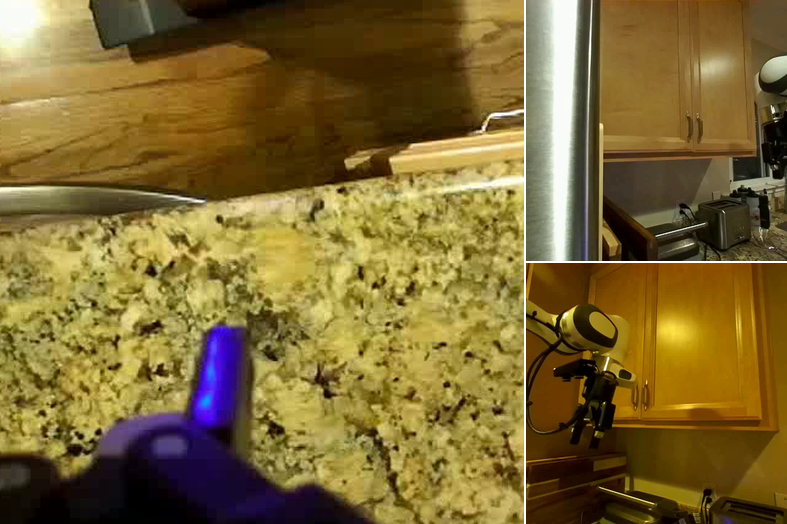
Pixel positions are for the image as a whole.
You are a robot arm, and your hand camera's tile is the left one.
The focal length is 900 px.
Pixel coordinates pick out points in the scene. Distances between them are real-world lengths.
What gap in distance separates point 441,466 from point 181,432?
51.1 centimetres

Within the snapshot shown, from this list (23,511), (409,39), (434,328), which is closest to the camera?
(23,511)

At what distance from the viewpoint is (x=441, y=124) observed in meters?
1.502

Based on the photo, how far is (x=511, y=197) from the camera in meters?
0.577

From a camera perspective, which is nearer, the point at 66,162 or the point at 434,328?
the point at 434,328

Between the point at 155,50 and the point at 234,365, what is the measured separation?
1.406m

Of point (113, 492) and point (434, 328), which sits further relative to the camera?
point (434, 328)

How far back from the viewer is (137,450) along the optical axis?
11.5 centimetres

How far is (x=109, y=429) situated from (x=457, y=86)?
1070mm

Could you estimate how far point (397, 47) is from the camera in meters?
1.485

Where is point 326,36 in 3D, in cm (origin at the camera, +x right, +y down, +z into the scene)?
(10.7, -37.0, 148.4)

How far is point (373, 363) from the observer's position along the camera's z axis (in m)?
0.592

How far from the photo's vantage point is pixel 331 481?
0.603m

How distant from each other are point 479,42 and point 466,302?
1007 millimetres

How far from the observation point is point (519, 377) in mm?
591

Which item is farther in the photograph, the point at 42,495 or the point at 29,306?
the point at 29,306

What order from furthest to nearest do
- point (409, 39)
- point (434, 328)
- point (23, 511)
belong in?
point (409, 39), point (434, 328), point (23, 511)

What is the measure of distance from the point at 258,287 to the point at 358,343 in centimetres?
7.6

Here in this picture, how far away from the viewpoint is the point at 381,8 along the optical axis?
1478mm

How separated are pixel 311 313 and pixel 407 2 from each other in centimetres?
102.1

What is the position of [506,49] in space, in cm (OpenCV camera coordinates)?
(40.9, -35.5, 148.6)

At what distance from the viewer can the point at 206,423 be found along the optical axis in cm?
12.6

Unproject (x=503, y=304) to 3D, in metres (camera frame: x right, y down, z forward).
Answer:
(0.161, 0.028, 0.585)
